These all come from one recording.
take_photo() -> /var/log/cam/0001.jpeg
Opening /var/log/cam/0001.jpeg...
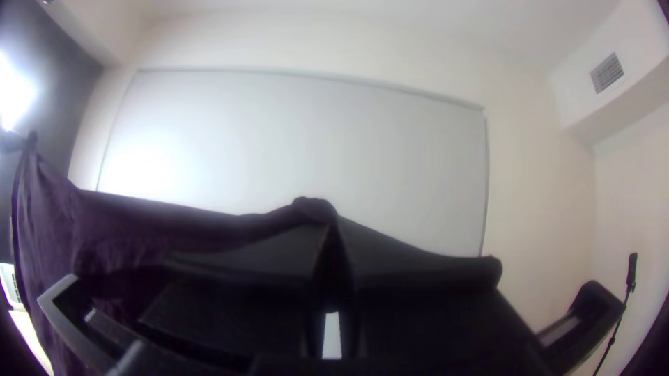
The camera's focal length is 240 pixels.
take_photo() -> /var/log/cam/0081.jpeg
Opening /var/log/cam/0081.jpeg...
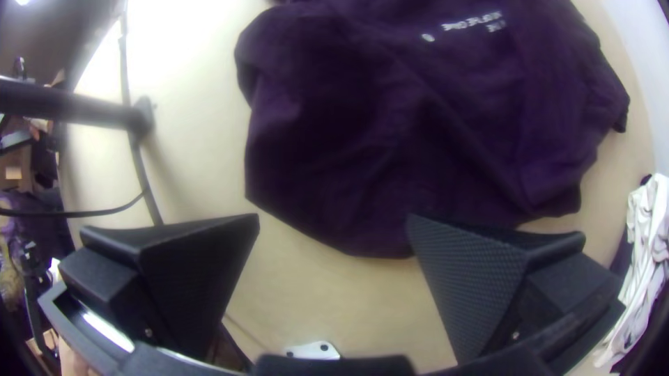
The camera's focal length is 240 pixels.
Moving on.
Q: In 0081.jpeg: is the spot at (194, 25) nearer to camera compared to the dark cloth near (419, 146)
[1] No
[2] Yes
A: [1]
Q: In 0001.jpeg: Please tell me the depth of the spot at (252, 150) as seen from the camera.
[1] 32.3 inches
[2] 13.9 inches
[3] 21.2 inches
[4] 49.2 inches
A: [1]
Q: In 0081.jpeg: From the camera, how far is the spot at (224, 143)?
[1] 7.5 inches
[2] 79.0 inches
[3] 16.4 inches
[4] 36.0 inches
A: [1]
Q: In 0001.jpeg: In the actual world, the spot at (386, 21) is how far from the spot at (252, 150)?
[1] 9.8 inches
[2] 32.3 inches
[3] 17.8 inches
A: [2]
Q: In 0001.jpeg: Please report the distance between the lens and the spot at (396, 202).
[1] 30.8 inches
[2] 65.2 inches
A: [1]
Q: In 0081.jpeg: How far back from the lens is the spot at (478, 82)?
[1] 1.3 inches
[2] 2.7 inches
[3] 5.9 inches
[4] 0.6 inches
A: [3]
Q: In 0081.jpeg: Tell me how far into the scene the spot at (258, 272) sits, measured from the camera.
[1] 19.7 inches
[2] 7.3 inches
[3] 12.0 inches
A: [2]
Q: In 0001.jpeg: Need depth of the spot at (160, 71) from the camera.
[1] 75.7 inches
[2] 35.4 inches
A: [2]
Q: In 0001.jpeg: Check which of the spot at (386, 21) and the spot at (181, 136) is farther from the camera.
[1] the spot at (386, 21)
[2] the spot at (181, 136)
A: [1]
